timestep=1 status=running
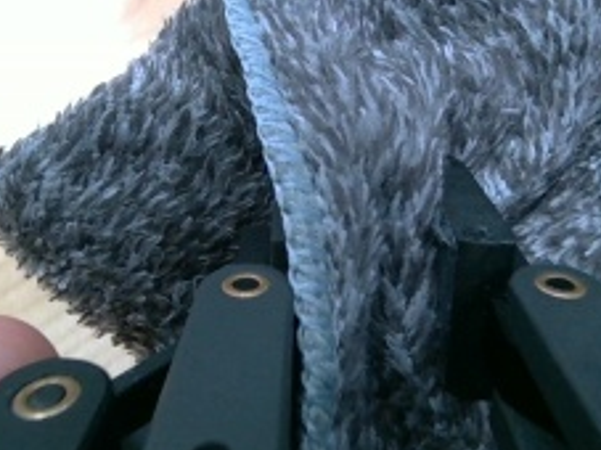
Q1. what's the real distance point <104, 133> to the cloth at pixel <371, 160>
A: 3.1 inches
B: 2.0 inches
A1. B

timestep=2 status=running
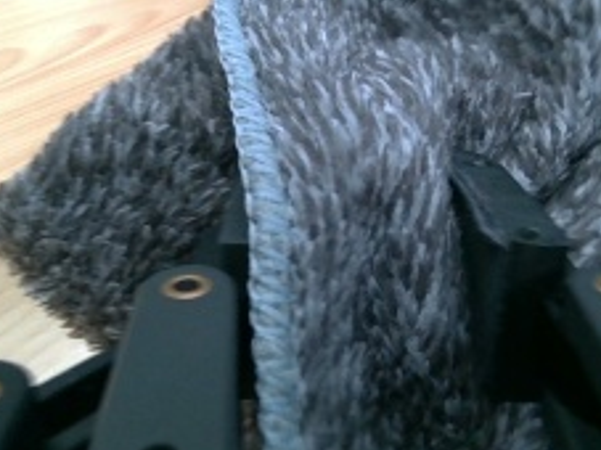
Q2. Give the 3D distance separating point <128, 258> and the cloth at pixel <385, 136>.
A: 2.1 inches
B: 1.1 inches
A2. A

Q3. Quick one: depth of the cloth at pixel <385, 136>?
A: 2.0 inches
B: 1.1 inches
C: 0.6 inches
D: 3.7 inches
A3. D

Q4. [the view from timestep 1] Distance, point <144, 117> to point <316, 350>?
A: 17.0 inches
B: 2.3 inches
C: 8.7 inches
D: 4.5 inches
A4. B

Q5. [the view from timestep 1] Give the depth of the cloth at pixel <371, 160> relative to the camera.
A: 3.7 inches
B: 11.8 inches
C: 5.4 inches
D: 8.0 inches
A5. A

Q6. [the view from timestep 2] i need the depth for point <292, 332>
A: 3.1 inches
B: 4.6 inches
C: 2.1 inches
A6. A

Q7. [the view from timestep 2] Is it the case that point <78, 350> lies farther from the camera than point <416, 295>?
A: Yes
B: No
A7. A

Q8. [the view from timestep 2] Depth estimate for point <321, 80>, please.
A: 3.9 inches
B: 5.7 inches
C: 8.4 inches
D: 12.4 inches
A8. A

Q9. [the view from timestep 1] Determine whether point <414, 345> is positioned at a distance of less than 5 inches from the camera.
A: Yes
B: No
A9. A

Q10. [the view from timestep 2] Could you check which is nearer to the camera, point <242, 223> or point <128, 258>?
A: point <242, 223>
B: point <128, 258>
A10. A

